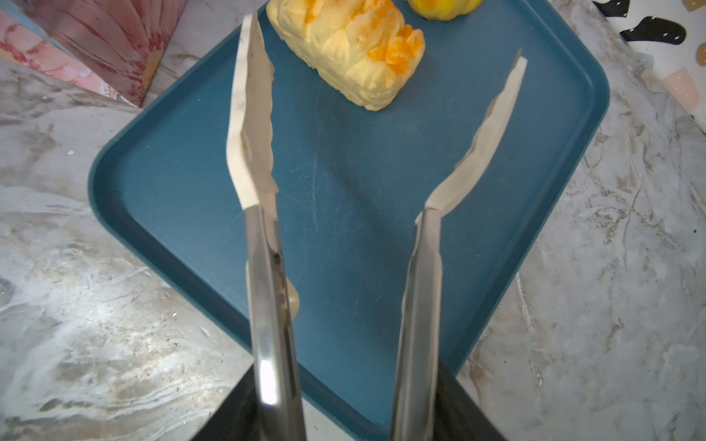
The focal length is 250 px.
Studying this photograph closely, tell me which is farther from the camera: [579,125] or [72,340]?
[579,125]

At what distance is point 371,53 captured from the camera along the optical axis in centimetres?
15.4

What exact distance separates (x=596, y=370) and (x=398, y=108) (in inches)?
11.16

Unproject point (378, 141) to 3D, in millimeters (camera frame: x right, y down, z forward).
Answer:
(24, -56, 192)

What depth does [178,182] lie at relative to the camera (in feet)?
0.537

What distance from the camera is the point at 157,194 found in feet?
0.528

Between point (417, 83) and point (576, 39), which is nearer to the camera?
point (417, 83)

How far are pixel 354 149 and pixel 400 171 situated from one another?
40 mm

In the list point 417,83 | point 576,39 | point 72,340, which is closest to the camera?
point 72,340

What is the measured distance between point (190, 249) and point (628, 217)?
1.310ft

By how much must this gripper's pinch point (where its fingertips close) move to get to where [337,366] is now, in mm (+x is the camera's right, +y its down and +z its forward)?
(-6, 46, 78)

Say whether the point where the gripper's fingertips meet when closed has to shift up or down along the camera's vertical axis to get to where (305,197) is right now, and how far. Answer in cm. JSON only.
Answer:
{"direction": "up", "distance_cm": 6.4}

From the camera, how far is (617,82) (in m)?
0.268

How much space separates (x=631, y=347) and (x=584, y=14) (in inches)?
12.80

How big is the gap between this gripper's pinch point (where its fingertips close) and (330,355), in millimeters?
87

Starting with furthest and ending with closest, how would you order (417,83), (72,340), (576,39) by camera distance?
(576,39) > (417,83) > (72,340)

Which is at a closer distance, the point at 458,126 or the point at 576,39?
the point at 458,126

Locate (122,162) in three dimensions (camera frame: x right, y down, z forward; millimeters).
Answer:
(-143, -33, 157)

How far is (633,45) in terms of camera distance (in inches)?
12.04

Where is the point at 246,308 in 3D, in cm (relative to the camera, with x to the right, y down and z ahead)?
(-6.7, 5.6, 16.4)

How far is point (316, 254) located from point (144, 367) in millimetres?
123

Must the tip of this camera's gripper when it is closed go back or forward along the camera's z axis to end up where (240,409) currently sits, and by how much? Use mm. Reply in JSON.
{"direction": "back", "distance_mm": 27}

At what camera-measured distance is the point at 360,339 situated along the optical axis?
0.177 meters

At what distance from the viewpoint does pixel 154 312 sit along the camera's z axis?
0.515 feet

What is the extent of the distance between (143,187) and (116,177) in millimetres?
15

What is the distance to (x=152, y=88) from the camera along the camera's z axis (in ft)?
0.559

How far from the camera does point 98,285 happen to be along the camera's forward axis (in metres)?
0.152
